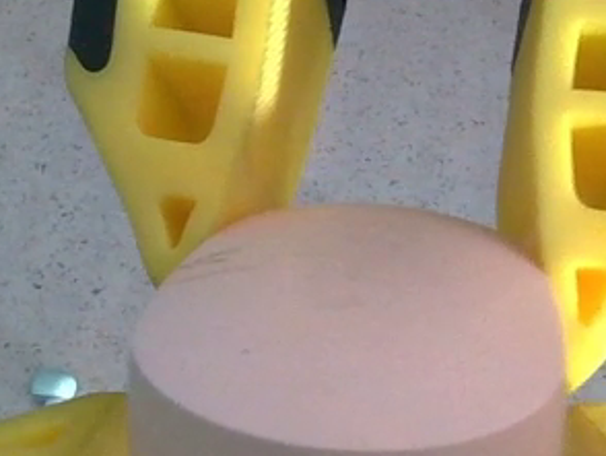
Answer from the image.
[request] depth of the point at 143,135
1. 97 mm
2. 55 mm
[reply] 1
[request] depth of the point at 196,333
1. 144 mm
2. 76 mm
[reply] 2
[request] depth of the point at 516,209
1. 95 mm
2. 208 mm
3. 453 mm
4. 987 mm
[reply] 1
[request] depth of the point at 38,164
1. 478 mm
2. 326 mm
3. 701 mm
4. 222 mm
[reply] 1
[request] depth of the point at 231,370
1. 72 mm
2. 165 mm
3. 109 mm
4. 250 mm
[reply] 1
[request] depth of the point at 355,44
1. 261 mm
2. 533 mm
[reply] 2
